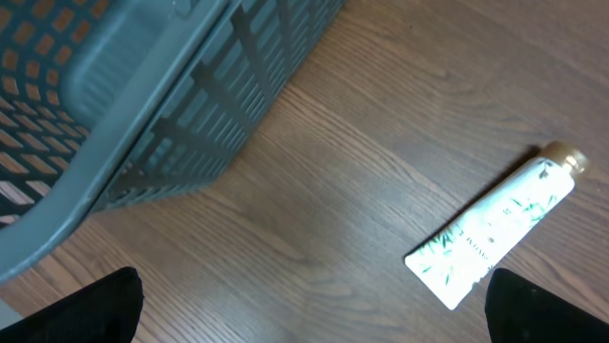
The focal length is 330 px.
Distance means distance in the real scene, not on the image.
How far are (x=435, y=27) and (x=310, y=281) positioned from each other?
350mm

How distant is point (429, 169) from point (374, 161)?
6.6cm

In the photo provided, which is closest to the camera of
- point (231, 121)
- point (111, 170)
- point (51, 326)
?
point (51, 326)

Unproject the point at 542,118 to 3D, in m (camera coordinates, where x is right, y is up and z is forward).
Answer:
(0.287, 0.064, 0.386)

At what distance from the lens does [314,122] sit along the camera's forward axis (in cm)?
40.6

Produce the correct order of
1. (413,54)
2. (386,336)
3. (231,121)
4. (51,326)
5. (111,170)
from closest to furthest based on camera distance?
(51,326)
(111,170)
(231,121)
(386,336)
(413,54)

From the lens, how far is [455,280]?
14.01 inches

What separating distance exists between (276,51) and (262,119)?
0.501 ft

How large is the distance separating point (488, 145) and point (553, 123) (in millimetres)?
82

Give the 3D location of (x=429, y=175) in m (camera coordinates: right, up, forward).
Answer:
(0.149, -0.004, 0.390)

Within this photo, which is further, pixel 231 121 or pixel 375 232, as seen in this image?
pixel 375 232

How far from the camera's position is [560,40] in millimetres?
394

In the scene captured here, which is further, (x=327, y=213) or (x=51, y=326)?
(x=327, y=213)

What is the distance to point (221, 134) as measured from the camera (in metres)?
0.280

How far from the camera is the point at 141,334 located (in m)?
0.396

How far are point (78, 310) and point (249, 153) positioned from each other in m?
0.343

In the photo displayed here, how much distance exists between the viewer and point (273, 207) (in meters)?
0.400

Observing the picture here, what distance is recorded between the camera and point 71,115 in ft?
1.324

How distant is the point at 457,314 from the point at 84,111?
511 millimetres

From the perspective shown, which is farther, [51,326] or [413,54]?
[413,54]

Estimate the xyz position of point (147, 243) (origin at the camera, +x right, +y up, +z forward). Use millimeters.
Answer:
(-194, -89, 407)

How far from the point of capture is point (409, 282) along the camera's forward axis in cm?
37.9

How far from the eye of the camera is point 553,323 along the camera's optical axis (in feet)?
0.210
